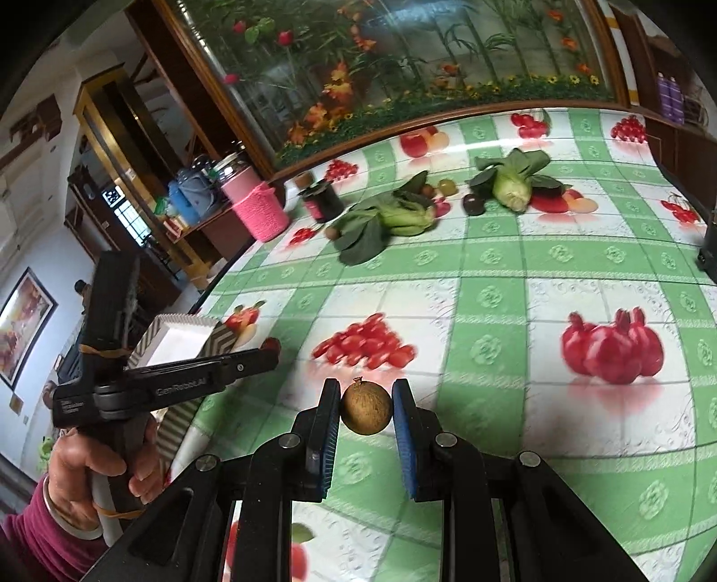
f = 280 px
Query: distance camera the round brown fruit at (365, 408)
(A) 4.2 inches
(B) 7.0 inches
Result: A
Query: distance camera the spot at (313, 119)
(A) 40.2 inches
(B) 71.7 inches
(C) 22.6 inches
Result: A
Query: distance camera the spot at (356, 135)
(A) 41.3 inches
(B) 71.8 inches
(C) 23.7 inches
(D) 125.0 inches
Result: A
Query: distance camera the spot at (212, 402)
(A) 10.3 inches
(B) 21.7 inches
(C) 15.0 inches
Result: A
Query: distance camera the spot at (154, 160)
(A) 8.4 inches
(B) 15.8 inches
(C) 29.8 inches
(D) 56.1 inches
Result: D
